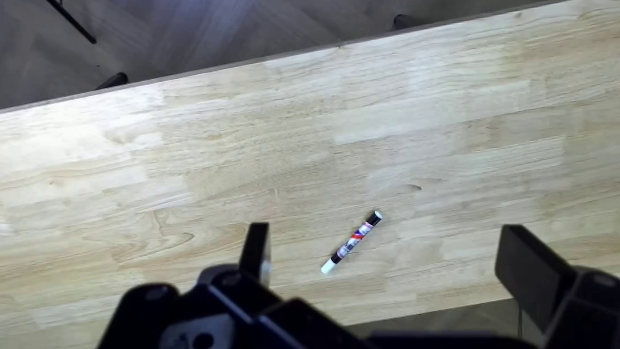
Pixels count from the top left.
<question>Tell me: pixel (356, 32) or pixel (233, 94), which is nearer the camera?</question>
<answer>pixel (233, 94)</answer>
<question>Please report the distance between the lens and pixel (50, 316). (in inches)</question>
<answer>29.8</answer>
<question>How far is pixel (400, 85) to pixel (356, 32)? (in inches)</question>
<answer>27.8</answer>
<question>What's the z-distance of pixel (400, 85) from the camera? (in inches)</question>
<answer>23.1</answer>
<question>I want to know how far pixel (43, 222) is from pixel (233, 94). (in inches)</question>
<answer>14.7</answer>
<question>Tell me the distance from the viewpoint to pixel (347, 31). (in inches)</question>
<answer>48.5</answer>
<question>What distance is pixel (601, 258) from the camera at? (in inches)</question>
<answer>29.4</answer>
